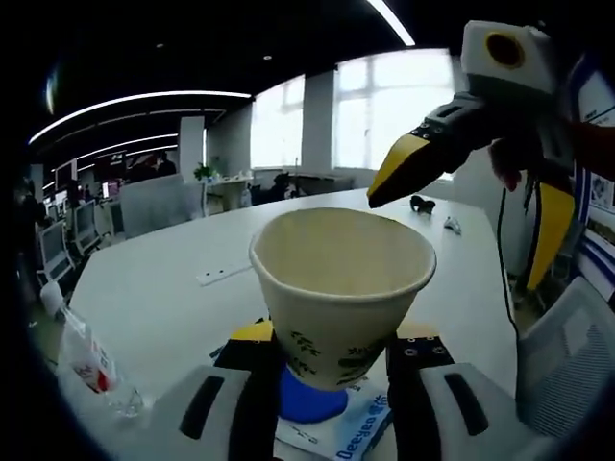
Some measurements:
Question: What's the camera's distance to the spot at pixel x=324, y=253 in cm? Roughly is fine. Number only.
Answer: 11

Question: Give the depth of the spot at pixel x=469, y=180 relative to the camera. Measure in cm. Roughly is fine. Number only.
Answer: 178

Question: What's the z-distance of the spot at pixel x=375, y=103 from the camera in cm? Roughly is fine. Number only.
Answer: 224

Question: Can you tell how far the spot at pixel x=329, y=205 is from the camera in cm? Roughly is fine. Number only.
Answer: 110

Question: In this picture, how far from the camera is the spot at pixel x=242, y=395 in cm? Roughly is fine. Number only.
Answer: 5

